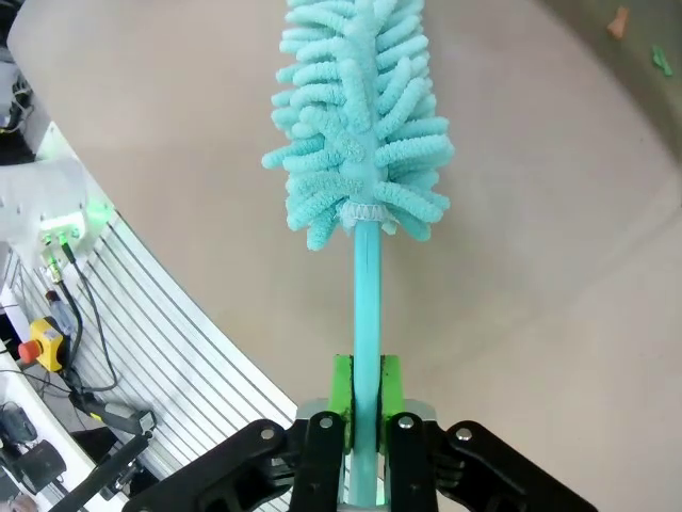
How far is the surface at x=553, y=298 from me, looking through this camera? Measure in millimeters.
281 millimeters or so.
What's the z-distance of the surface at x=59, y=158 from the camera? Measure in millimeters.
The camera is 502 millimeters from the surface at x=59, y=158.
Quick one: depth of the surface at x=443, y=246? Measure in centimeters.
It's about 29.4 centimeters away.
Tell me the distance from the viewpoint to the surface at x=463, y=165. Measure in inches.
Looks like 10.9 inches.
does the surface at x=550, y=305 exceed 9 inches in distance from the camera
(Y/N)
Y
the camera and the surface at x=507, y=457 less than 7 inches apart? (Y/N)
Y
